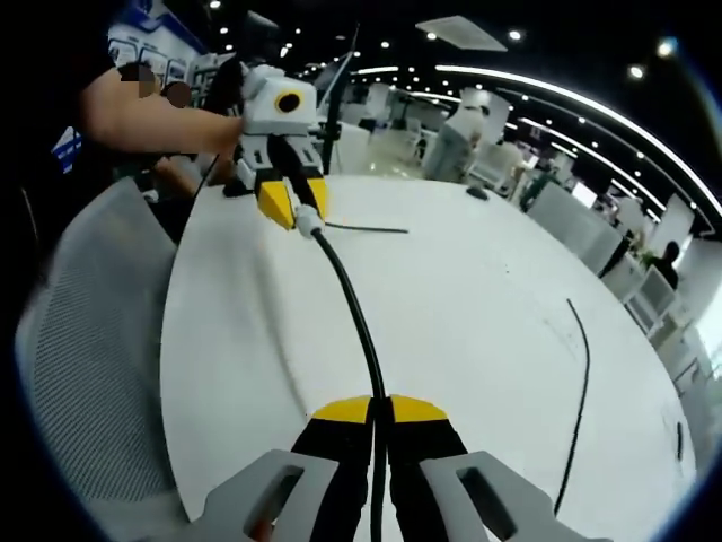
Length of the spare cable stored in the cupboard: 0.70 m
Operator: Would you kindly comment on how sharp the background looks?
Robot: The background looks rather soft and blurry.
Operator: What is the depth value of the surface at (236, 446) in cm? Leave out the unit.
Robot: 14.6
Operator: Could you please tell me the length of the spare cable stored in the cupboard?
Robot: 0.70 m
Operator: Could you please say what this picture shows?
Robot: Two grippers with yellow-tipped jaws hold a black cable above a white table in a large, busy indoor space.
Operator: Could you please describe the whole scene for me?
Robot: A wide-angle view looks across a white table with a few dark cable-like pieces lying on it, while a black cable with a light-coloured end is stretched between two grippers. A person's arm is at the upper left beside the far gripper, and a mesh-backed chair is at the left. Behind the table is a room with a dark ceiling, bright curved light strips, and people and furniture in the distance.
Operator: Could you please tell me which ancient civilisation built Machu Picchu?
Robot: The Inca
